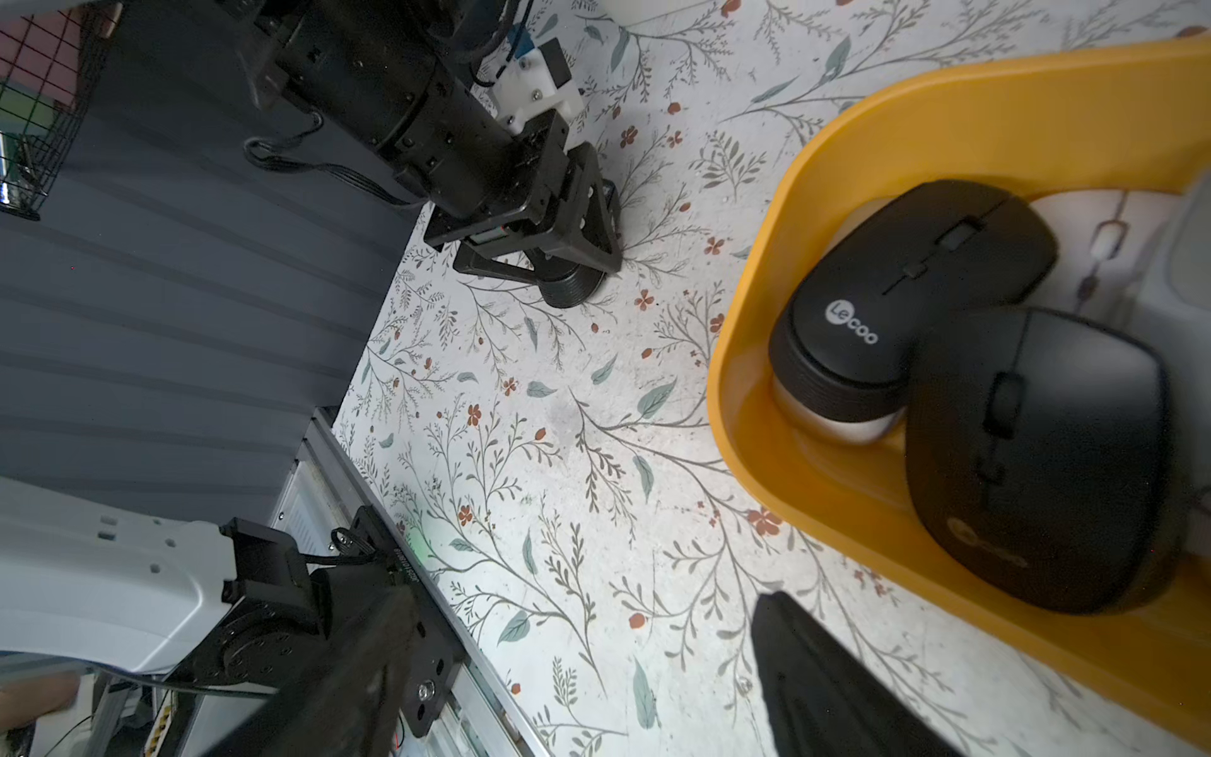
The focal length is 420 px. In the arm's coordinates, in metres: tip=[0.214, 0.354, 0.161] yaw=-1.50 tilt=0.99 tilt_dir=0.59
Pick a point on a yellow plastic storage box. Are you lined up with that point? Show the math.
Yellow plastic storage box: pixel (736, 407)
Where the gripper would land if it went straight down: (773, 574)
Error right in the picture ≈ 0.007 m (measured parallel to the ground, though from here the point appears left of the landing spot)
Error up in the picture ≈ 0.066 m
Picture right, in the arm's axes = (cos(yaw), sin(yaw)) = (cos(-1.50), sin(-1.50)) = (0.071, -0.997)
Picture up, in the arm's axes = (-sin(yaw), cos(yaw)) = (0.997, 0.071)
Move = error right × picture right + error up × picture up = 0.007 × (0.071, -0.997) + 0.066 × (0.997, 0.071) = (0.066, -0.002) m
New position = tip + move = (0.214, 0.354) + (0.066, -0.002) = (0.280, 0.352) m
Length of the move = √(0.066² + (-0.002)²) = 0.066 m
Lined up (within 0.02 m)? 0.066 ≥ 0.02, so no
